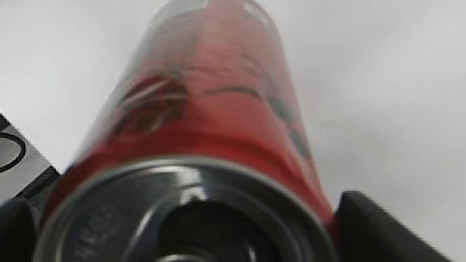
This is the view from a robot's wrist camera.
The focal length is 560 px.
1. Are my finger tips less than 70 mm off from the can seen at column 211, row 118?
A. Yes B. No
A
